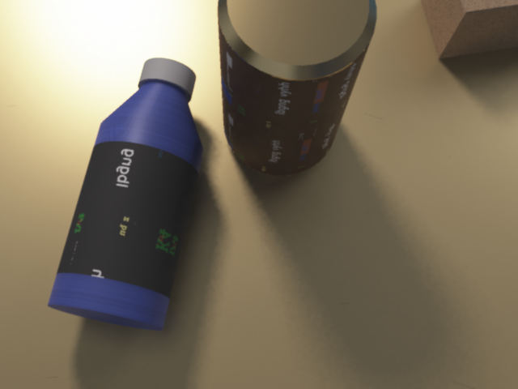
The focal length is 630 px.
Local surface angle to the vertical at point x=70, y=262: 51°
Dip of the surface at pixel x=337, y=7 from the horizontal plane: 0°
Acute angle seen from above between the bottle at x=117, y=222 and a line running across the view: 79°
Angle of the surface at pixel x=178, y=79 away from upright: 57°
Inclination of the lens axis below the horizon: 72°
